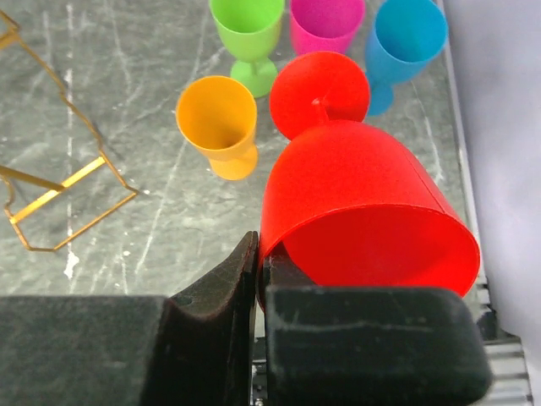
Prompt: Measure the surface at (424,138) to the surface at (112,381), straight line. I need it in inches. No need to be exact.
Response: 22 in

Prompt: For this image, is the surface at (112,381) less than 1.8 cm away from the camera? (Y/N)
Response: N

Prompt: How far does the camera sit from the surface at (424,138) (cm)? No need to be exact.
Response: 52 cm

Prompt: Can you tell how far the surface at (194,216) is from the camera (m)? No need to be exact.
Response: 0.50 m

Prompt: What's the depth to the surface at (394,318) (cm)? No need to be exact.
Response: 3 cm

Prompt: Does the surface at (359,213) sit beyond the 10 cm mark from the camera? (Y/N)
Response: Y

